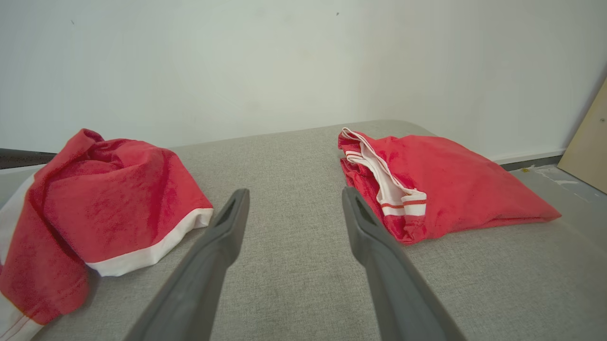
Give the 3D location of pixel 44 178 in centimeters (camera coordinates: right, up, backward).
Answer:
(-20.6, 0.8, -17.6)

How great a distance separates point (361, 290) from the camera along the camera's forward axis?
0.621ft

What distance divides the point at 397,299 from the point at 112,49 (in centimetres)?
72.0

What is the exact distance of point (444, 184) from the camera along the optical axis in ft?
0.792

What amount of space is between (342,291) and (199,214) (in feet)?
0.498

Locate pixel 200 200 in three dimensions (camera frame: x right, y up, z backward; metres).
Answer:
(-0.107, -0.012, -0.242)

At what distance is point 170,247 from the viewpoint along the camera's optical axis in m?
0.222

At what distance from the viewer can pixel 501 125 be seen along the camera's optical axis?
766 millimetres

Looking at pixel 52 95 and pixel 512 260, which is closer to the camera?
pixel 512 260

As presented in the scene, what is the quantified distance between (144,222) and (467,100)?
862 millimetres

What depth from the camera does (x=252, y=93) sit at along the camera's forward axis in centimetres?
60.0

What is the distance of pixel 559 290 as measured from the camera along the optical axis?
7.03 inches

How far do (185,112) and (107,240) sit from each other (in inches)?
19.34

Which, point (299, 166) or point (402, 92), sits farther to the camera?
point (402, 92)

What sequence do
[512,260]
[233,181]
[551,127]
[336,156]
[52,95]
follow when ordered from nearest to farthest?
[512,260] < [233,181] < [336,156] < [52,95] < [551,127]

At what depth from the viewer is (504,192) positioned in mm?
239

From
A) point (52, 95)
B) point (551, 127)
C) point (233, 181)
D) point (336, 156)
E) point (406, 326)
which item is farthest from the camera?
point (551, 127)

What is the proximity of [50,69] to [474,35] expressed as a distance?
1.048 metres

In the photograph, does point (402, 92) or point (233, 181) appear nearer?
point (233, 181)

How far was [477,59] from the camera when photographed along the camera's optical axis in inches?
25.03

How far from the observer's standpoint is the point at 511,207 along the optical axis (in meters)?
0.226

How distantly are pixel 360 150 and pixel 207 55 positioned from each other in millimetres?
462

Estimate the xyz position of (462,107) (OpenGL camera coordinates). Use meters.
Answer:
(0.486, 0.250, -0.708)
